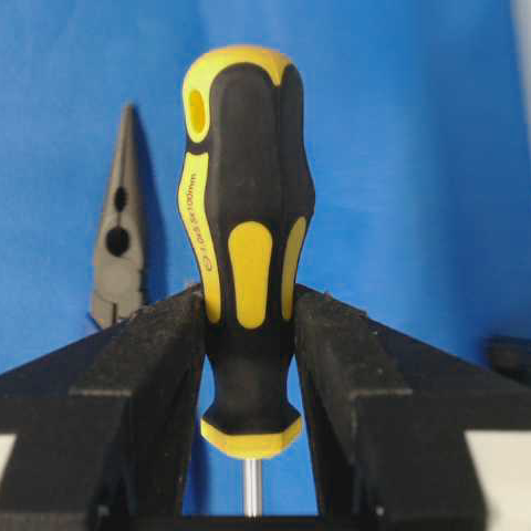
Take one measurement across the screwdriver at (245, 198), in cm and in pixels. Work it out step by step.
Physical span ~ 7.5 cm
Endpoints: (230, 46), (272, 455)
Apparent span = sqrt((272 - 230)**2 + (455 - 46)**2) = 411 px
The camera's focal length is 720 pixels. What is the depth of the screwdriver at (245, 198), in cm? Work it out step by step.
Depth = focal length * physical span / apparent span = 720 * 7.5 / 411 = 13.1 cm
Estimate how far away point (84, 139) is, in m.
0.248
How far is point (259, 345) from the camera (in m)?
0.135
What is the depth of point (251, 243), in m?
0.126
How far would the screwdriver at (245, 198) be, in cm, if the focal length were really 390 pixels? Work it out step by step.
Depth = focal length * physical span / apparent span = 390 * 7.5 / 411 = 7.1 cm
